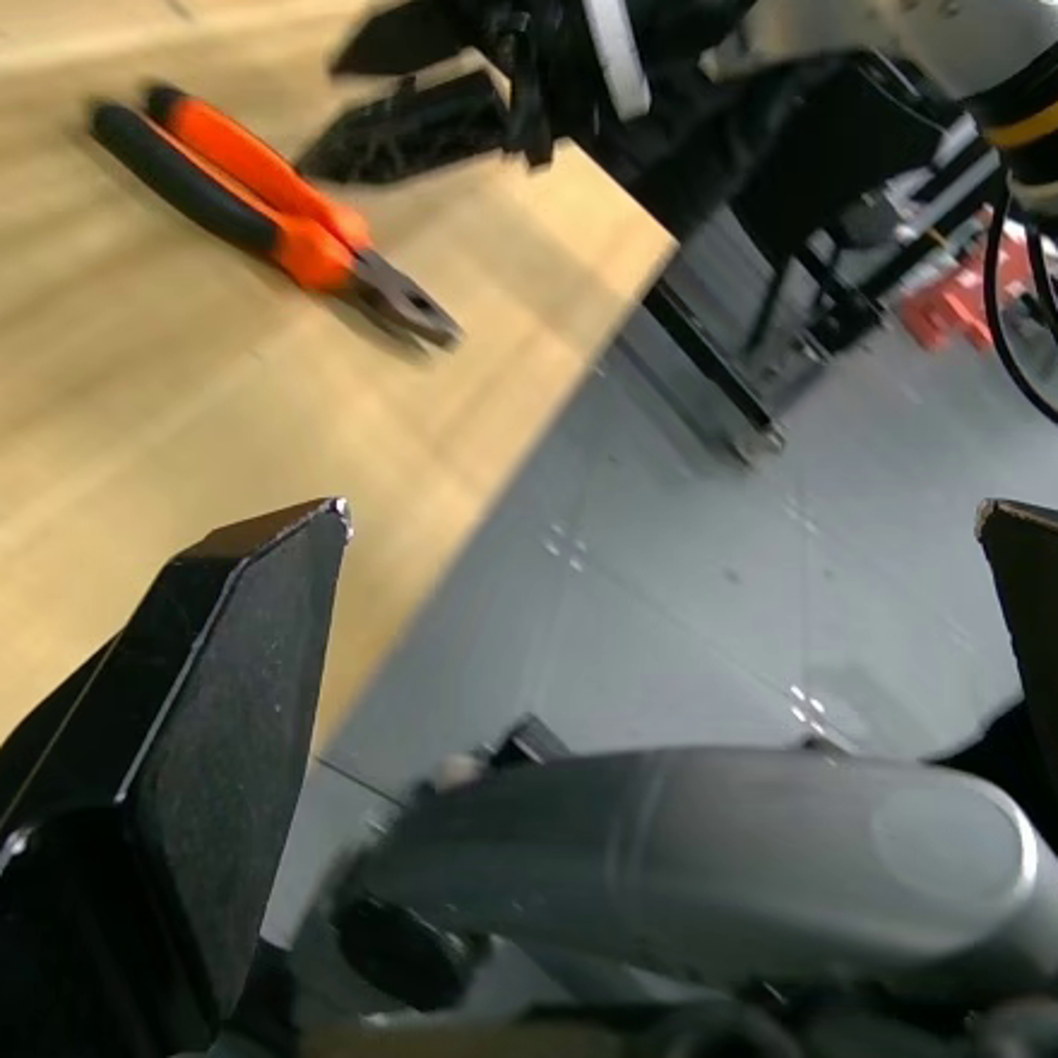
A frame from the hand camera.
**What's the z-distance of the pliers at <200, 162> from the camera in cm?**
37.0

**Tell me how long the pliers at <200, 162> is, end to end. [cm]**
14.5

